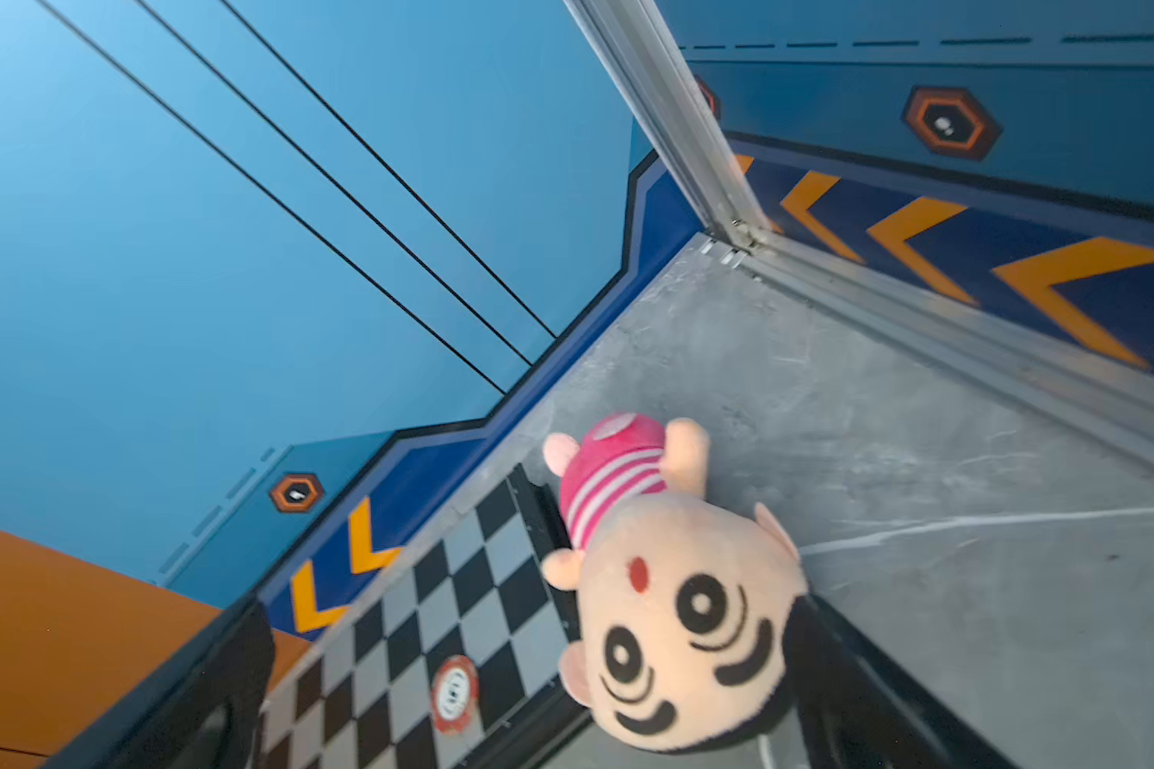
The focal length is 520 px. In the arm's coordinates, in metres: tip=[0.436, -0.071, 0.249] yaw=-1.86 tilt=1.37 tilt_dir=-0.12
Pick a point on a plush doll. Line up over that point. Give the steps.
Plush doll: at (686, 581)
Where the gripper would land: below the picture
Gap right in the picture ~ -0.027 m
Gap up in the picture ~ 0.063 m
Picture right, in the arm's axes = (cos(yaw), sin(yaw)) = (cos(-1.86), sin(-1.86)) = (-0.285, -0.958)
Picture up, in the arm's axes = (-sin(yaw), cos(yaw)) = (0.958, -0.285)
Move = gap right * picture right + gap up * picture up = -0.027 * (-0.285, -0.958) + 0.063 * (0.958, -0.285) = (0.068, 0.008) m
Target = tip + move = (0.436, -0.071) + (0.068, 0.008) = (0.504, -0.063) m
Distance to move = sqrt(0.068**2 + 0.008**2) = 0.068 m
Already lined up (within 0.02 m)? 0.068 >= 0.02, so no
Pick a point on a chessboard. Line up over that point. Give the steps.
Chessboard: at (365, 733)
Where the gripper would land: below the picture
Gap right in the picture ~ -0.302 m
Gap up in the picture ~ 0.057 m
Picture right, in the arm's axes = (cos(yaw), sin(yaw)) = (cos(-1.86), sin(-1.86)) = (-0.285, -0.958)
Picture up, in the arm's axes = (-sin(yaw), cos(yaw)) = (0.958, -0.285)
Move = gap right * picture right + gap up * picture up = -0.302 * (-0.285, -0.958) + 0.057 * (0.958, -0.285) = (0.141, 0.273) m
Target = tip + move = (0.436, -0.071) + (0.141, 0.273) = (0.577, 0.202) m
Distance to move = sqrt(0.141**2 + 0.273**2) = 0.307 m
Already lined up (within 0.02 m)? 0.307 >= 0.02, so no
